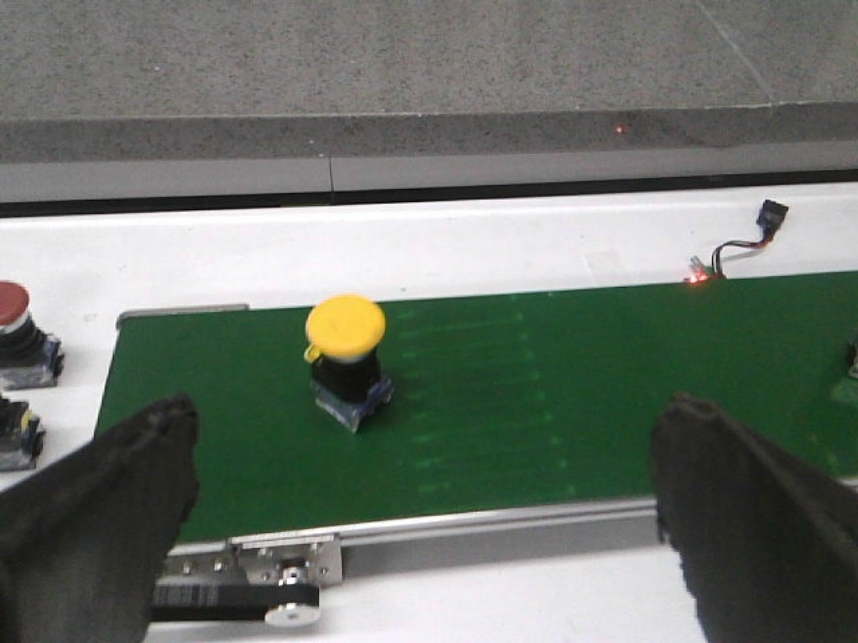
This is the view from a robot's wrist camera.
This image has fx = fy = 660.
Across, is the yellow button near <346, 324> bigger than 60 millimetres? No.
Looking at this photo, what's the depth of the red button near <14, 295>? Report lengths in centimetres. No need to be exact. 40 centimetres.
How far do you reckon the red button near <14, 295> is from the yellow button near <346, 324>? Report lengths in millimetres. 230 millimetres.
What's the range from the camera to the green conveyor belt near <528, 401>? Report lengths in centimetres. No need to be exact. 38 centimetres.
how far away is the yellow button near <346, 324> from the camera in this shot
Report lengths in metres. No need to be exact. 0.32 metres.
